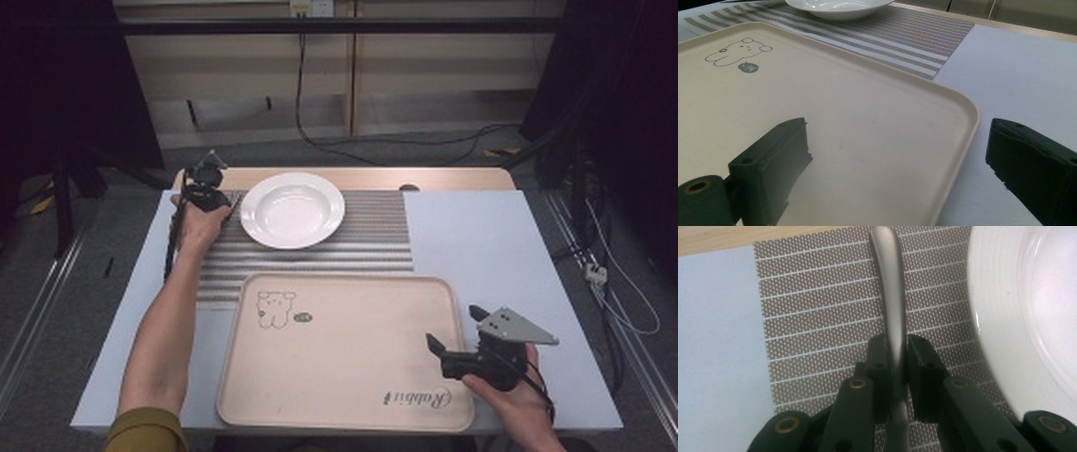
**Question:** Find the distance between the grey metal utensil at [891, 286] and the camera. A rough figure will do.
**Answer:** About 10 centimetres from the camera.

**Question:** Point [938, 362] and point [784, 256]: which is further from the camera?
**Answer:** The farther one is point [784, 256].

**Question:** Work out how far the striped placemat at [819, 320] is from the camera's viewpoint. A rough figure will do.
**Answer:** 12 centimetres from the camera.

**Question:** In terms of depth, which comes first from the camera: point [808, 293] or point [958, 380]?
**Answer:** Going with point [958, 380].

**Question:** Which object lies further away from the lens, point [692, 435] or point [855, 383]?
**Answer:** Point [692, 435] is deeper.

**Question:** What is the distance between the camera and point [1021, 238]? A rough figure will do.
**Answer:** About 10 centimetres.

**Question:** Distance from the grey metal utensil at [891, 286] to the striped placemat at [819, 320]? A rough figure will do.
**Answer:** My estimate is 5 centimetres.

